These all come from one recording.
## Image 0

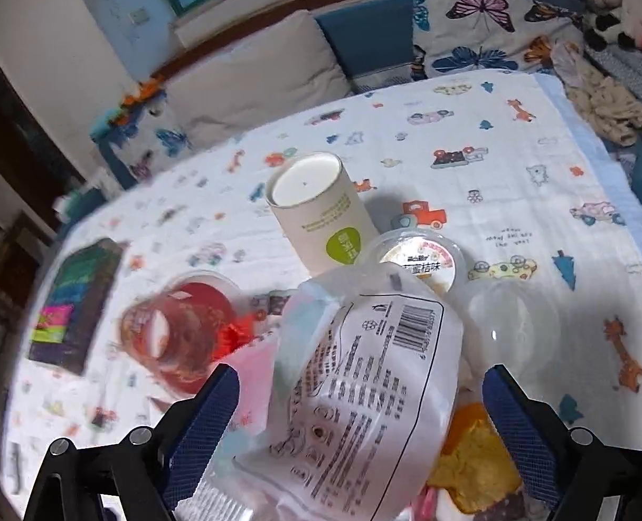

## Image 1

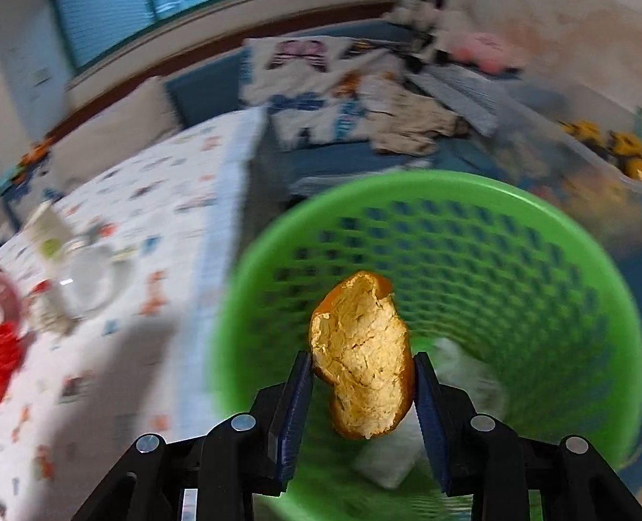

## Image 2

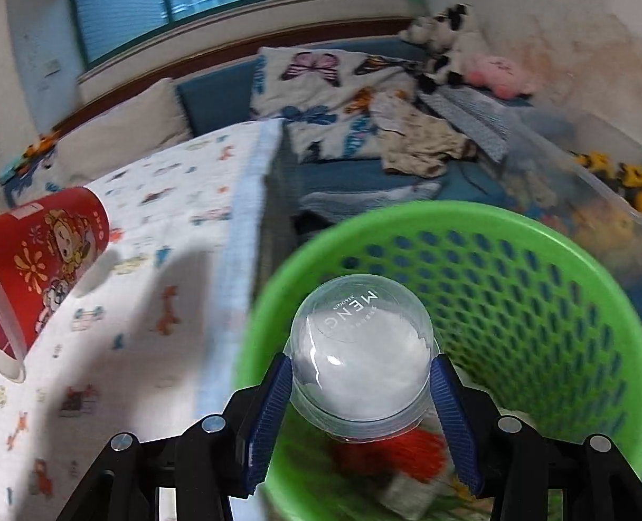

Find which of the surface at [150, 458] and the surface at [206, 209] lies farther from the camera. The surface at [206, 209] is more distant.
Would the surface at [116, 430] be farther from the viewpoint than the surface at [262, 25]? Nope.
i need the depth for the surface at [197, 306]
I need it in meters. The depth is 0.233 meters.
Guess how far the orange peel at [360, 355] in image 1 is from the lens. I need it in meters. That's 0.113 meters.
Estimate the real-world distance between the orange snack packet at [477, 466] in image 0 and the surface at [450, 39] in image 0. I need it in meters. Just about 1.057 meters.
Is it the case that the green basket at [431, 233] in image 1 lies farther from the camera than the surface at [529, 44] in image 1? Nope.
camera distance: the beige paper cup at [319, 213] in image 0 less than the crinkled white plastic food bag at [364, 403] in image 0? Nope.
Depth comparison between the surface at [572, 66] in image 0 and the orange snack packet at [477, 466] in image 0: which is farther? The surface at [572, 66] in image 0 is further away.
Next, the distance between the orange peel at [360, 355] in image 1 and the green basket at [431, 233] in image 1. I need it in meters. Roughly 0.194 meters in a straight line.
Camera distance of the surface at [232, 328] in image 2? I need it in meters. It's roughly 0.211 meters from the lens.
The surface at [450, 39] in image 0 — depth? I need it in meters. 0.766 meters.
